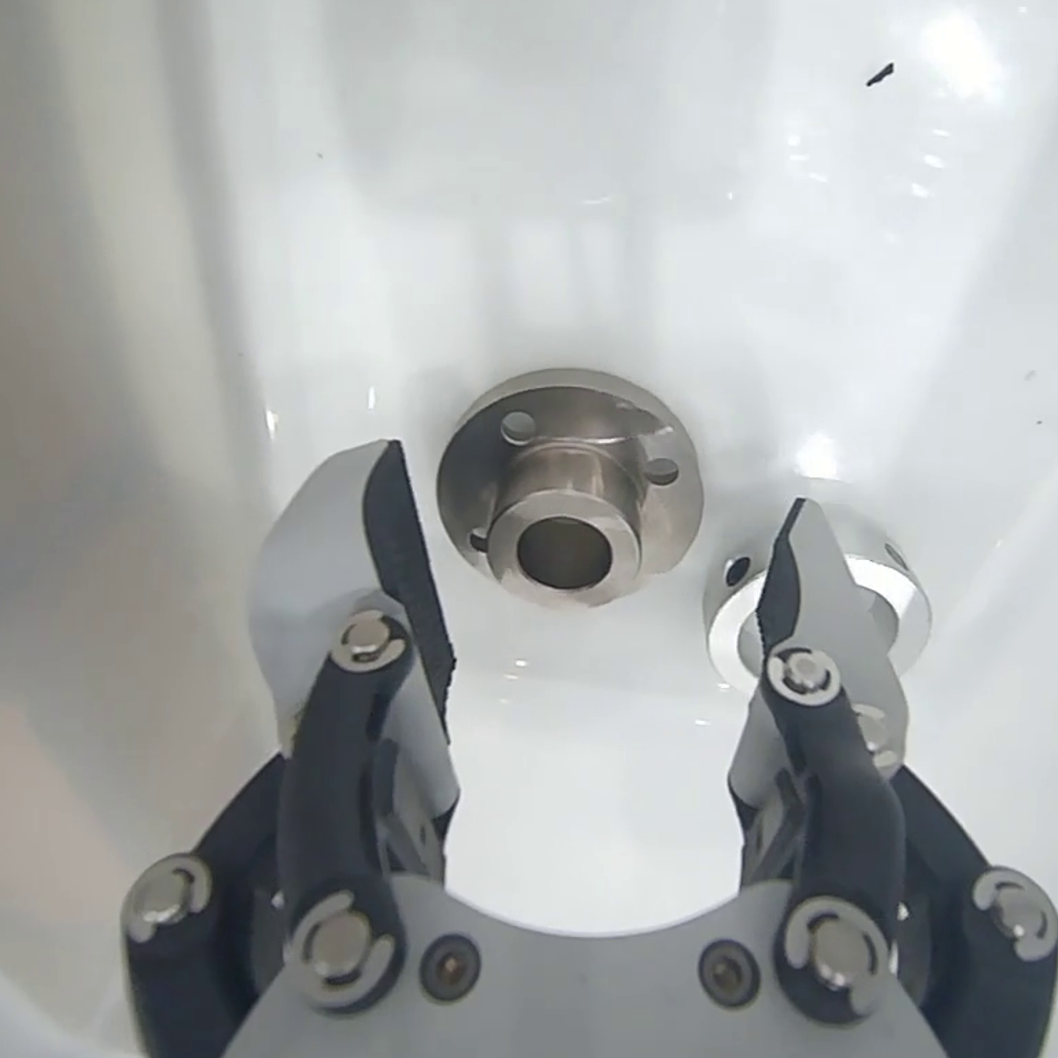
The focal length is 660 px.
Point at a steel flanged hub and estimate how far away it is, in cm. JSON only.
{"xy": [570, 505], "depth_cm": 11.8}
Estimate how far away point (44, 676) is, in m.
0.101
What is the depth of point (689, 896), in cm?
25.8
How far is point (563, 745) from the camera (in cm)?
19.8
